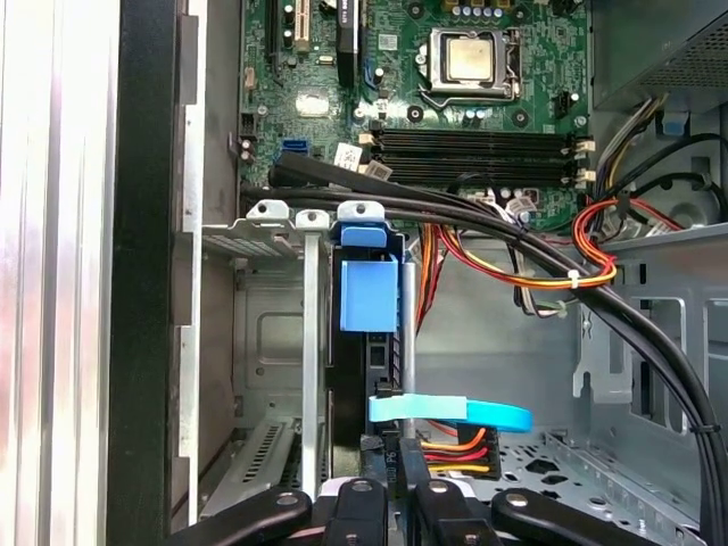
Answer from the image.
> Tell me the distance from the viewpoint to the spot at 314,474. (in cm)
Approx. 16.7 centimeters.
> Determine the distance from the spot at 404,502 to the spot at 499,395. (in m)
Approx. 0.225 meters.
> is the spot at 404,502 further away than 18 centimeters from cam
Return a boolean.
False
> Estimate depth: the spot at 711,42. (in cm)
Approx. 24.3 centimeters.
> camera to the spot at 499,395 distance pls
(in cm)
Approx. 32.6 centimeters.
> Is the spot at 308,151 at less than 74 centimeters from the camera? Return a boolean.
True
